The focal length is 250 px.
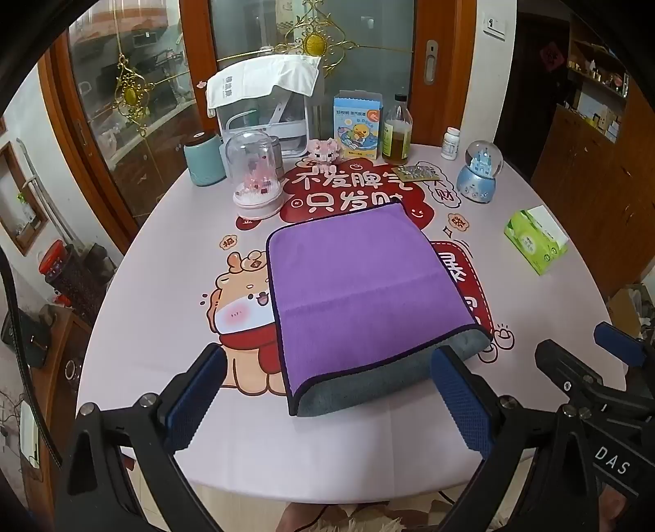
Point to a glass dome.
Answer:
[256, 175]

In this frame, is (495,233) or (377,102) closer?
(495,233)

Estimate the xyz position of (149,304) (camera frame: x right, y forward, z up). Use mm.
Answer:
(-319, 374, -49)

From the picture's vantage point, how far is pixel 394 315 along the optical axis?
0.351 m

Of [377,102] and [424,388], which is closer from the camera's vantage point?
[424,388]

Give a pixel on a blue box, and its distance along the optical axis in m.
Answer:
[356, 127], 0.580 m

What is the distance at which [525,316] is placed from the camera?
0.338 m

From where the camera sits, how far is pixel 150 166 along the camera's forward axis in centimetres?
108.9

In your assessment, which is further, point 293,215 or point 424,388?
point 293,215

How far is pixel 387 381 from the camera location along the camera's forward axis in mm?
282

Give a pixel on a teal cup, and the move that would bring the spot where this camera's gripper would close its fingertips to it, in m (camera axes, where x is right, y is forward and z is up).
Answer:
[203, 159], offset (-0.310, 0.402, 0.333)

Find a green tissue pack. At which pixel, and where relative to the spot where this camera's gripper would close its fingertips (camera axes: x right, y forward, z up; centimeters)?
[536, 241], offset (42.4, 24.3, 10.7)

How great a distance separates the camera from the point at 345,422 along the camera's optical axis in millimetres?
268

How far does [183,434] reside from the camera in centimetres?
6.4

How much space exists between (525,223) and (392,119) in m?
0.397

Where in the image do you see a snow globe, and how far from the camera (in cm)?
[478,172], 48.1 cm

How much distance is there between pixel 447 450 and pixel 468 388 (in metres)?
0.257

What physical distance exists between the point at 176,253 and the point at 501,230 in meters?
0.711

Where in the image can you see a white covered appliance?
(266,102)

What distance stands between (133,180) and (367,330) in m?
1.375

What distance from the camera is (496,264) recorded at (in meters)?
0.409

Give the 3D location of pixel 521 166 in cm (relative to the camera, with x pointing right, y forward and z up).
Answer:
(238.3, 215.6, 134.9)

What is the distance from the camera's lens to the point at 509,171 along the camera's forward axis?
0.662 meters
